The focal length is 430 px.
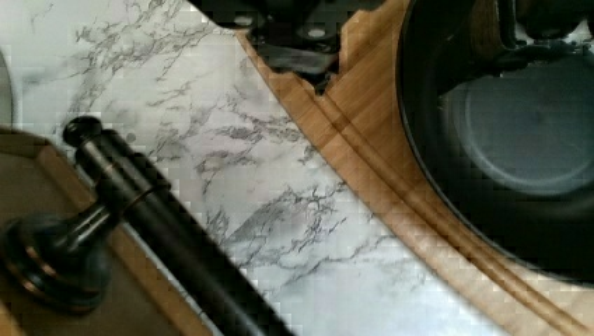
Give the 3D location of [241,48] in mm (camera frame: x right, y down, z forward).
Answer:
(-40, -74, 276)

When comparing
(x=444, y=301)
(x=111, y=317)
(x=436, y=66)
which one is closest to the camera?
(x=111, y=317)

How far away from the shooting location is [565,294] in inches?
8.88

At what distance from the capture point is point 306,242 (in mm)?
258

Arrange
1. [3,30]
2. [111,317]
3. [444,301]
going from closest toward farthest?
1. [111,317]
2. [444,301]
3. [3,30]

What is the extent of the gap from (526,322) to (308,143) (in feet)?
0.500

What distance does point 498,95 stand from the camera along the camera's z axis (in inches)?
9.48

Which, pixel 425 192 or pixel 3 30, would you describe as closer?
pixel 425 192

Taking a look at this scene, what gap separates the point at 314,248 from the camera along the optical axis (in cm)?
25.7

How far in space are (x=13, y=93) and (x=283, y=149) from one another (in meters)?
0.188

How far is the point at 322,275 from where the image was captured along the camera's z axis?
10.02 inches

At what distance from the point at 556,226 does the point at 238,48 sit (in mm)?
208

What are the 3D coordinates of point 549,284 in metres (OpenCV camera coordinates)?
(0.129, 0.064, 0.227)

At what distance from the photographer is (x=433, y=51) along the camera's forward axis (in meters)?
0.217

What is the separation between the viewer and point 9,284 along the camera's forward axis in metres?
0.159

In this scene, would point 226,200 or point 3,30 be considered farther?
point 3,30

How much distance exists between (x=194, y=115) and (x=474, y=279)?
0.623 ft

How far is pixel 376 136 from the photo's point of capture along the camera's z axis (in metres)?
0.245

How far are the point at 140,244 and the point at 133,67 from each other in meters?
0.114

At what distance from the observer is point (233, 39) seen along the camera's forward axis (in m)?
0.278

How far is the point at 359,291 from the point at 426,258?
0.045 metres

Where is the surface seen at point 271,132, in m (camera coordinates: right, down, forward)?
(-0.020, -0.019, 0.268)

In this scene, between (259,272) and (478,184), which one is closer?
(478,184)
